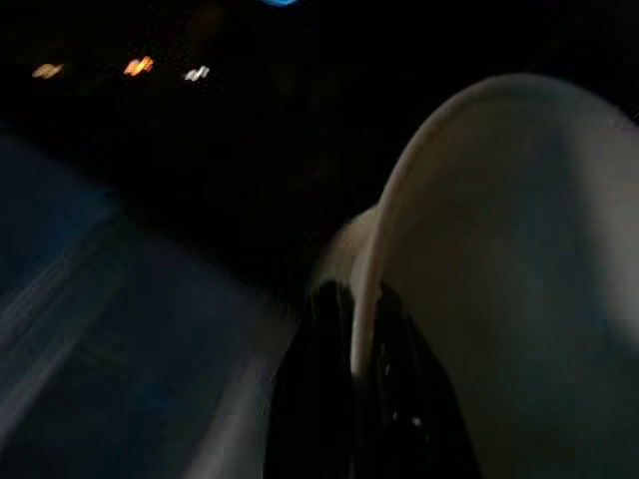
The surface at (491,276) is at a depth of 14.1 cm.
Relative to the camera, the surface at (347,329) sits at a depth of 8.1 cm.
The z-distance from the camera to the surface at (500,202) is 13.7 cm.
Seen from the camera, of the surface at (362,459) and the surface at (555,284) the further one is the surface at (555,284).
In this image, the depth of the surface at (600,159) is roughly 13.6 cm.
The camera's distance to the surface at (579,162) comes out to 13.7 cm.
